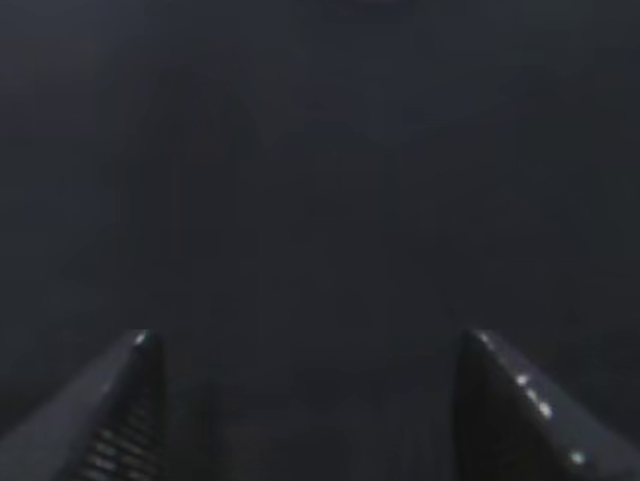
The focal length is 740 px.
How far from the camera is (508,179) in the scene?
16.21 inches

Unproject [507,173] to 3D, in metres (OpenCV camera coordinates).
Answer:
(0.103, -0.037, 0.413)

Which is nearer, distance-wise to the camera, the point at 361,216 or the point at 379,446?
the point at 379,446

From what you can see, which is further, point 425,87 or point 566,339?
point 425,87

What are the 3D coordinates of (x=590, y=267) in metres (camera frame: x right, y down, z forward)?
(0.136, 0.013, 0.385)

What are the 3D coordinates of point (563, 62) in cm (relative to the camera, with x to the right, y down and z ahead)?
(15.0, -11.0, 46.1)

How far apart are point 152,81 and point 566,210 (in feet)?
0.810

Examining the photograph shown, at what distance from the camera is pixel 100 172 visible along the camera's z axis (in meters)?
0.402

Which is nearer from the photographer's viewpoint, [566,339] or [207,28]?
[566,339]

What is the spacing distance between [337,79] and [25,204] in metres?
0.192

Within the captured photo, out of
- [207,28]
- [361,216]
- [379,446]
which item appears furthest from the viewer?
[207,28]

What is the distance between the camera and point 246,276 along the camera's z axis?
1.224ft

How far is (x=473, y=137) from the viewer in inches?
16.80

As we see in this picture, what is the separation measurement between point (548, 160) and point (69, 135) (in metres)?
0.269

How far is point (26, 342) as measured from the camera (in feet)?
1.149

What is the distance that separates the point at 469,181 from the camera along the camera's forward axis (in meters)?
0.410

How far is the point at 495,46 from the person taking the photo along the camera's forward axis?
466 mm

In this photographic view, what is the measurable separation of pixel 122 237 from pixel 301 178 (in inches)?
3.95

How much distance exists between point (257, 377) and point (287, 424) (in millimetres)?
25

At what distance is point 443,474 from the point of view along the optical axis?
0.329m

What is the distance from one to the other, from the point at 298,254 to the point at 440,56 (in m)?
0.168

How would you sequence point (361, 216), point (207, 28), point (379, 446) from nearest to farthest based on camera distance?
point (379, 446)
point (361, 216)
point (207, 28)

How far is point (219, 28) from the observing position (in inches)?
18.29
